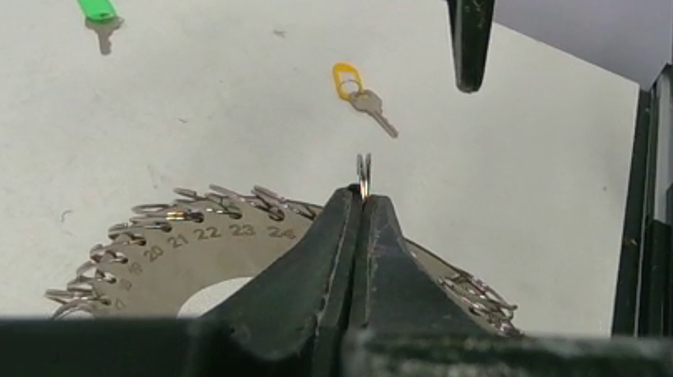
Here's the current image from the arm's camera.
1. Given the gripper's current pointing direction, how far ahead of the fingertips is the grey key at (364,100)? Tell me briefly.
26.7 centimeters more.
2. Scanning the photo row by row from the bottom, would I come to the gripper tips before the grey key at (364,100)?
Yes.
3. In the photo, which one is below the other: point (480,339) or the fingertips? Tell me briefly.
In the photo, point (480,339) is below the fingertips.
